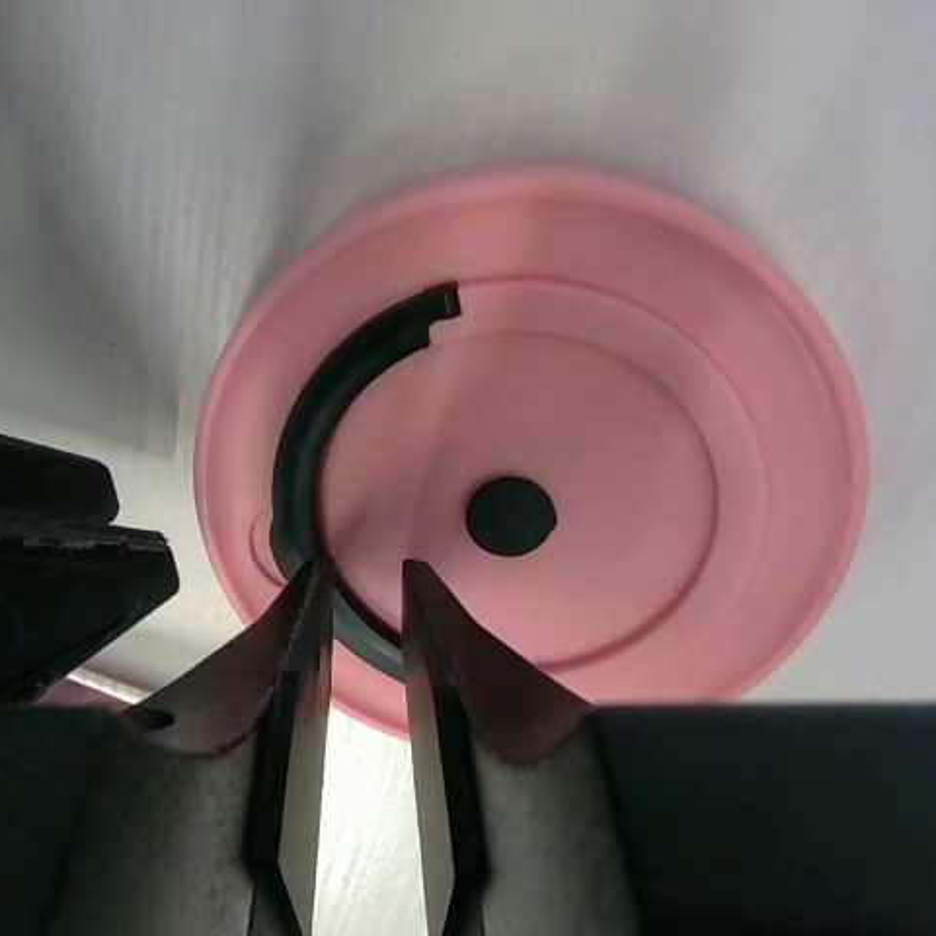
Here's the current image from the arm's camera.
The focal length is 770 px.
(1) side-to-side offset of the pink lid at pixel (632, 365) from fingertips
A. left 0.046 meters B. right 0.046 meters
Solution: B
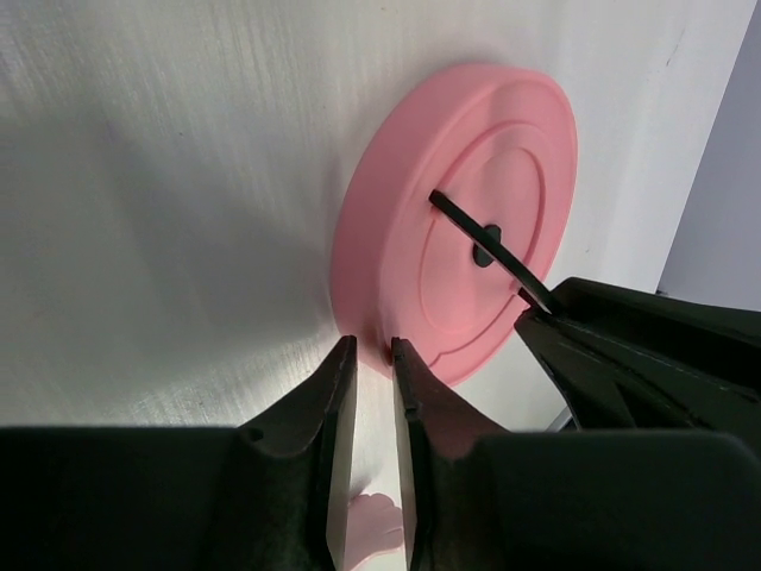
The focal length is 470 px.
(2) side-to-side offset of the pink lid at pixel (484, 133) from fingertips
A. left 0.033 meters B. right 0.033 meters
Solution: B
